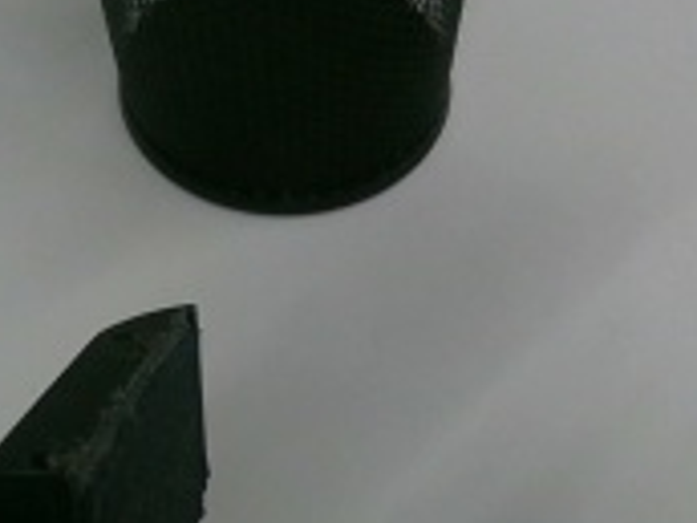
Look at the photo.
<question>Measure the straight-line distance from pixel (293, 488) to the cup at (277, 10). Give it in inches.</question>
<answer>3.7 in.</answer>
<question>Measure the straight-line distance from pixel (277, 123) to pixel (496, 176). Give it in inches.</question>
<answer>2.4 in.</answer>
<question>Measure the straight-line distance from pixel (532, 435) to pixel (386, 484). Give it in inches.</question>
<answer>1.3 in.</answer>
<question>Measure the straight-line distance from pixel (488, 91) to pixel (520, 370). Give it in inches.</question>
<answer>3.2 in.</answer>
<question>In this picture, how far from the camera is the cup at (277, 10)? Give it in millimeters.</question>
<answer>167 mm.</answer>
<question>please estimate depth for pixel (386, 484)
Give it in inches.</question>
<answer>7.0 in.</answer>
